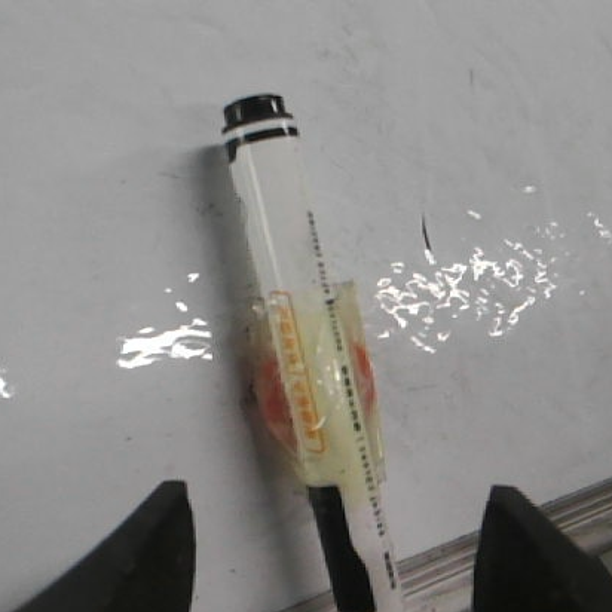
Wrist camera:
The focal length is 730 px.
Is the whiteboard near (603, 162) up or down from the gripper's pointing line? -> You'd move up.
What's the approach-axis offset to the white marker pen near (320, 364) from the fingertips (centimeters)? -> Roughly 4.0 cm ahead of the tips.
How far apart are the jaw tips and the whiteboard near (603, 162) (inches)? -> About 5.8 in straight-line.
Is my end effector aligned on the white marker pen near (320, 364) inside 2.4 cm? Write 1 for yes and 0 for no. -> 1
